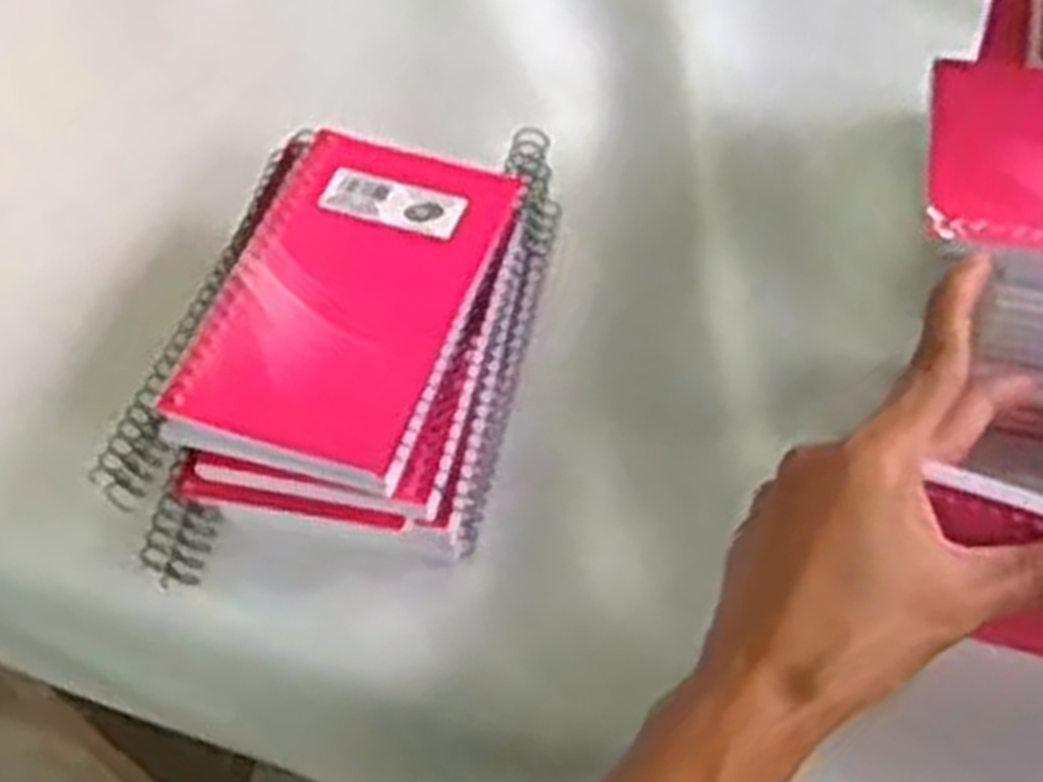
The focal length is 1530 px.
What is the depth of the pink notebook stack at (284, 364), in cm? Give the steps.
Edges: (90, 467), (493, 467)
Physical size ≈ 14.1 cm
Size in pixels = 493 - 90 = 403 px
Depth = focal length * physical size / size in pixels = 1530 * 14.1 / 403 = 53.5 cm
